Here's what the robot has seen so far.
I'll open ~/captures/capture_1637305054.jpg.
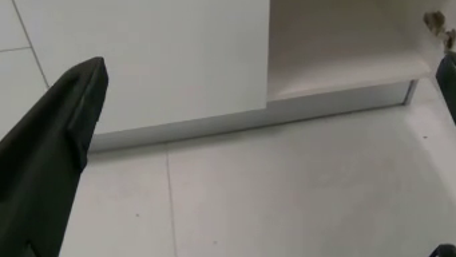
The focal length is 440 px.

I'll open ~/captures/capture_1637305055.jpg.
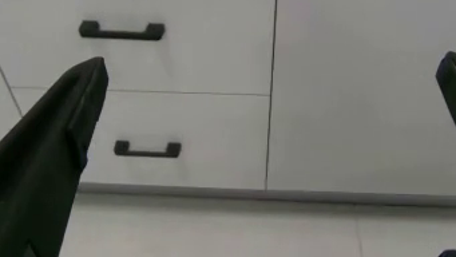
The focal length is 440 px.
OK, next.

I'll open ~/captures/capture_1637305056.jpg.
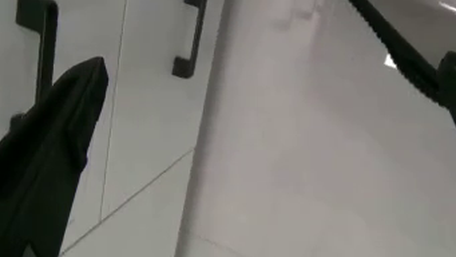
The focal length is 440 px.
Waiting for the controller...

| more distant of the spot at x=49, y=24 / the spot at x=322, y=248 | spot at x=322, y=248 |
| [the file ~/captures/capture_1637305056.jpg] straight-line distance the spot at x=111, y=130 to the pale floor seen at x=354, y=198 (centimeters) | 44 |
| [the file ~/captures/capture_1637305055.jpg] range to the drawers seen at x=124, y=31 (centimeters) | 54 |
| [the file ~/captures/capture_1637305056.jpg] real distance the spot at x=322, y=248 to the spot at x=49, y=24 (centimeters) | 59 |
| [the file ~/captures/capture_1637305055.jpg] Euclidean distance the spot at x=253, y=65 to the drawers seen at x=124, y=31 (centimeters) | 16 |
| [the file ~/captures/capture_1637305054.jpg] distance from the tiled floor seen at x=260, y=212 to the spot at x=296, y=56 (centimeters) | 34 |
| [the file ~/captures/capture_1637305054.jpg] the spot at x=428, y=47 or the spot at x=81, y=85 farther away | spot at x=428, y=47 |
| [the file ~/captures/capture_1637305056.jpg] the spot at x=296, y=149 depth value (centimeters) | 67 |
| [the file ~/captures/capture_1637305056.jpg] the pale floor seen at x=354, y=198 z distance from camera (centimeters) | 67 |
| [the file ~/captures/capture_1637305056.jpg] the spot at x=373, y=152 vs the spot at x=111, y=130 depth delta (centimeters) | 29 |
